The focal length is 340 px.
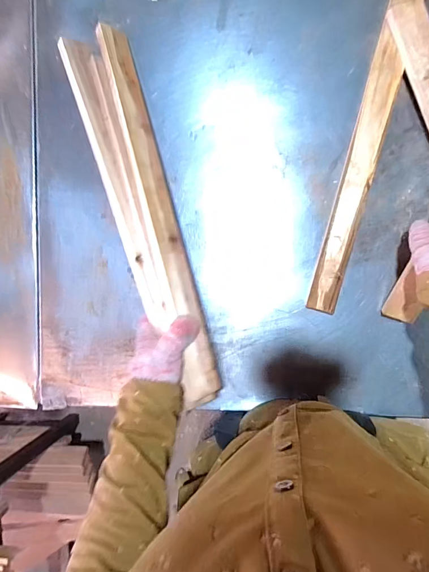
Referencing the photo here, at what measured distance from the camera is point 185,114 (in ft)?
1.61

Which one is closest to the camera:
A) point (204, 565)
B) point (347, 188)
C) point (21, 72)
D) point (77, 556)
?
point (204, 565)

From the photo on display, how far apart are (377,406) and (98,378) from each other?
405mm

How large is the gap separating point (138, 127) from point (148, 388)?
33.4cm

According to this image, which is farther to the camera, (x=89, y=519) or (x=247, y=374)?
(x=247, y=374)

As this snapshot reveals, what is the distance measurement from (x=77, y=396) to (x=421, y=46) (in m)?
0.67

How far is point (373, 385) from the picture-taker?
472 millimetres

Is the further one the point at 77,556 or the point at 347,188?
the point at 347,188

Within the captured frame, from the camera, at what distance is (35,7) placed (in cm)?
51.0

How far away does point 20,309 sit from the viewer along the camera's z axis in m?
0.53

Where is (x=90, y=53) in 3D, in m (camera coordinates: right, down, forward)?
(-0.168, -0.316, 0.462)

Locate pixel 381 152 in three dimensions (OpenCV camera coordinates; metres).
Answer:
(0.226, -0.180, 0.458)

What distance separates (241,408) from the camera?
19.01 inches

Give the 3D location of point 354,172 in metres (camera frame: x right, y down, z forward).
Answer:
(0.186, -0.151, 0.452)

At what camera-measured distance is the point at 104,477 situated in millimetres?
352

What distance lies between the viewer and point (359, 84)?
0.45 meters

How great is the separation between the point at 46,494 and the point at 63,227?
1019mm

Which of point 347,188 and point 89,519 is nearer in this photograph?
point 89,519

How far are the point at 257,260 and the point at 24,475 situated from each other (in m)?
1.09

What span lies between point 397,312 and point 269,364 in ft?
0.60

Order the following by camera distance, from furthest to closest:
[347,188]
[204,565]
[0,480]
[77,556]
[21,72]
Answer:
[0,480] > [21,72] > [347,188] > [77,556] > [204,565]

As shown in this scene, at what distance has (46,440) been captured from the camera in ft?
3.56

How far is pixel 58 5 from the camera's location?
50.3cm
